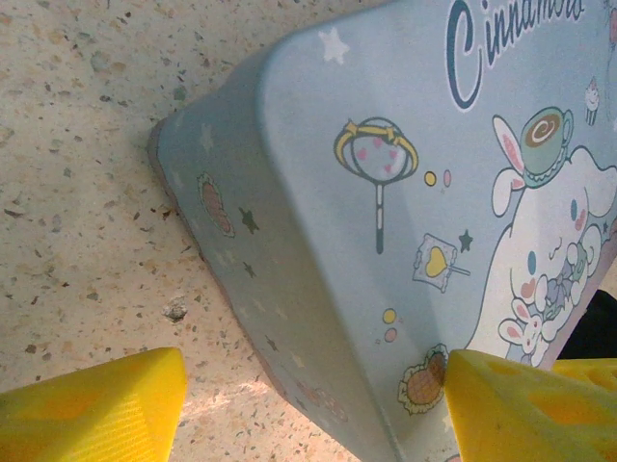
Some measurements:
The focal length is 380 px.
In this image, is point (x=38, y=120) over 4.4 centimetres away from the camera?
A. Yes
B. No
A. Yes
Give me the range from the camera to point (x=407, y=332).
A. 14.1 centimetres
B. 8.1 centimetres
B. 8.1 centimetres
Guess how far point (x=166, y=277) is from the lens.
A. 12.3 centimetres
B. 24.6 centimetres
A. 12.3 centimetres
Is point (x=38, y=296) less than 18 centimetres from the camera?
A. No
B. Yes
B. Yes
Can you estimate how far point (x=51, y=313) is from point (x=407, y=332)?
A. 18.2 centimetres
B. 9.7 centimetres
B. 9.7 centimetres
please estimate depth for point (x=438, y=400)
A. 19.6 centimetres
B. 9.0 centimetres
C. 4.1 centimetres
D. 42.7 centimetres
B. 9.0 centimetres
